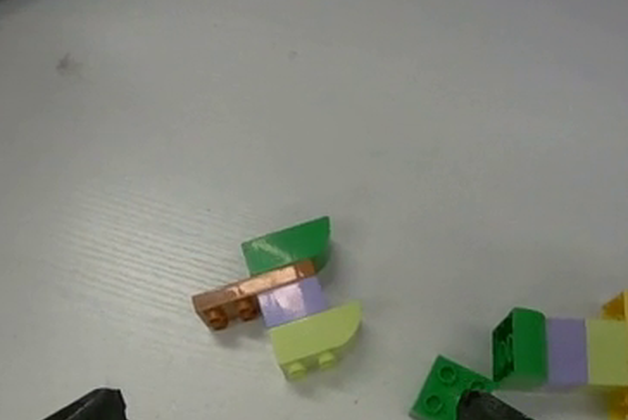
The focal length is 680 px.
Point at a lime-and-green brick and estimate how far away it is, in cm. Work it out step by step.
Location: (609, 343)
Endpoints: (607, 321), (610, 387)
Span in the image = √((610 - 607)² + (387 - 321)²) = 66 px
Physical span ≈ 3.1 cm
Distance from the camera = focal length × physical span / span in the image = 680 × 3.1 / 66 = 31.9 cm
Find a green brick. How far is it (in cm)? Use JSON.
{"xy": [449, 381], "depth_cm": 33.0}
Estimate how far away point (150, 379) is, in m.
0.365
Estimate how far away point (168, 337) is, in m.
0.370
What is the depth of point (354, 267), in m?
0.372
